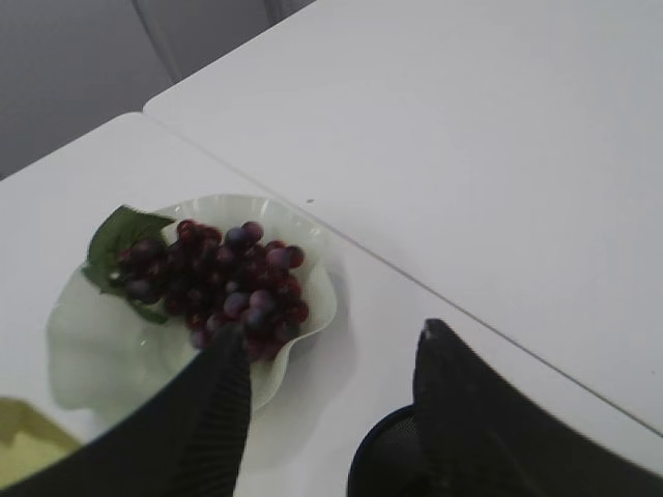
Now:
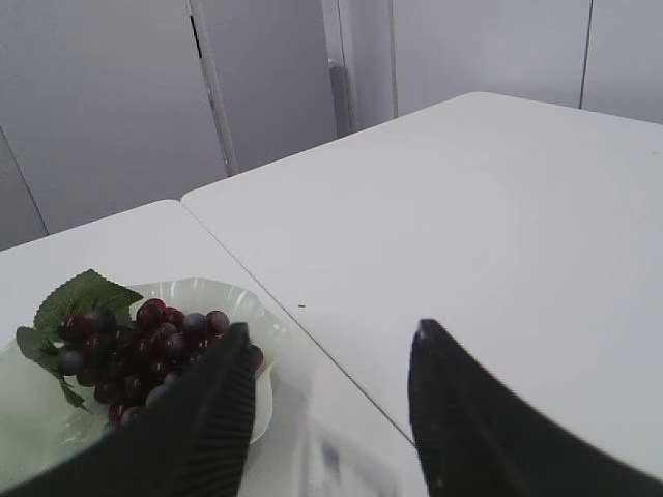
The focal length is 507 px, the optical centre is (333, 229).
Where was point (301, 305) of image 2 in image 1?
[310, 200]
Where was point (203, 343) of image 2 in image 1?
[249, 251]
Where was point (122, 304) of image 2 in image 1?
[156, 230]
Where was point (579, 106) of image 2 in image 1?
out of view
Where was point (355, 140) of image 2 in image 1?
[305, 17]
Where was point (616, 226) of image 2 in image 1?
[573, 79]
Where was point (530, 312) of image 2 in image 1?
[513, 173]
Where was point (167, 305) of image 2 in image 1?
[198, 223]
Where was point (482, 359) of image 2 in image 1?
[481, 221]
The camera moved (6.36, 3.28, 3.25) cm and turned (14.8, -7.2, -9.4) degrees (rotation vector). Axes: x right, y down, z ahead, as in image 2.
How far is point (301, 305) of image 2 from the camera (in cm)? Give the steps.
In image 1: (310, 200)
Lens distortion: small
Corrected for the turn = (310, 200) rotated by (-14.8, 7.2, 9.4) degrees = (368, 334)
Shift in x = 368 - 301 = 67 px
Pixels from centre = 368 - 333 = 35 px
Depth = (focal length * move right - pixels from centre * move ahead) / shift = (507 * 6.36 - 35 * 3.25) / 67 = (3224.52 - 113.75) / 67 = 3110.77 / 67 = 46.4 cm
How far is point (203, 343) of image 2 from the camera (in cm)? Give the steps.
In image 1: (249, 251)
Lens distortion: small
Corrected for the turn = (249, 251) rotated by (-14.8, 7.2, 9.4) degrees = (298, 376)
Shift in x = 298 - 203 = 95 px
Pixels from centre = 298 - 333 = -35 px
Depth = (focal length * move right - pixels from centre * move ahead) / shift = (507 * 6.36 - (-35) * 3.25) / 95 = (3224.52 - (-113.75)) / 95 = 3338.27 / 95 = 35.1 cm
